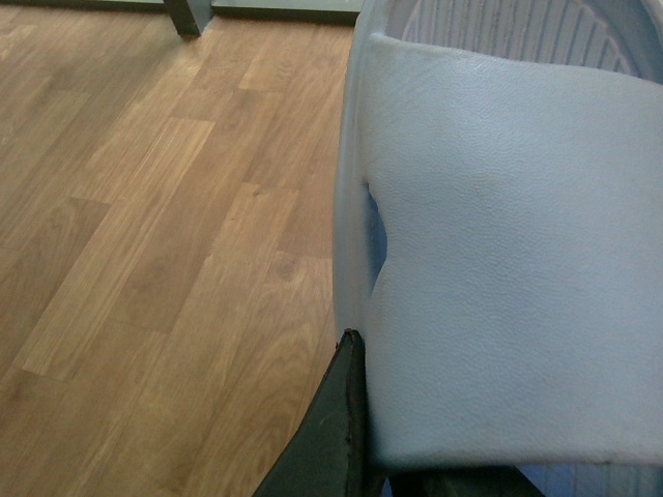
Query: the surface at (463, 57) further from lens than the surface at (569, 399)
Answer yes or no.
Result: Yes.
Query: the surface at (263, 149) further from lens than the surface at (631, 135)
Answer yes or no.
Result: Yes.
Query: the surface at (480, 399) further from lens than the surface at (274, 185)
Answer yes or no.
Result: No.
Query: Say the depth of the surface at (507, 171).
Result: The depth is 70 mm.
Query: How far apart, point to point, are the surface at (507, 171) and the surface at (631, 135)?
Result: Around 28 mm, point to point.
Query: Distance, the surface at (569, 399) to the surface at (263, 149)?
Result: My estimate is 746 mm.
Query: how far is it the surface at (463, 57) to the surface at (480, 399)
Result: I get 64 mm.
